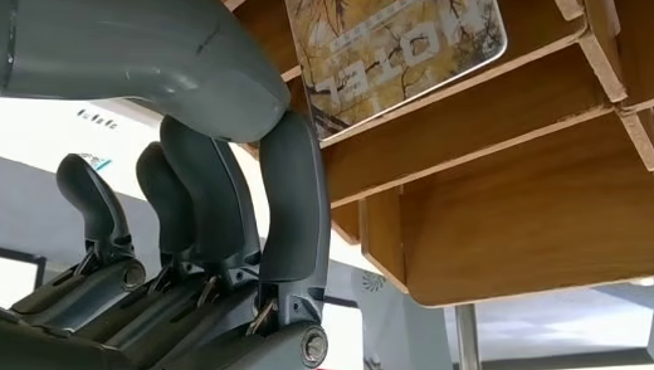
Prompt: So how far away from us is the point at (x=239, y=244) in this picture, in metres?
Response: The point at (x=239, y=244) sits about 0.156 m away.

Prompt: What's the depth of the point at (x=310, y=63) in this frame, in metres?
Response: I'd say 0.147 m.

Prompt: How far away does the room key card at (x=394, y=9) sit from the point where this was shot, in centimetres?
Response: Somewhere near 13.2 cm.

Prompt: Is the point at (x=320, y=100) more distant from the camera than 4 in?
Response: Yep

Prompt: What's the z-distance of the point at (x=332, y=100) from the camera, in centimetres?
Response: About 14.2 cm from the camera.

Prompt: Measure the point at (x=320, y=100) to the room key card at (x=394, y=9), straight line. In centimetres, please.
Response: I'd say 2.8 cm.

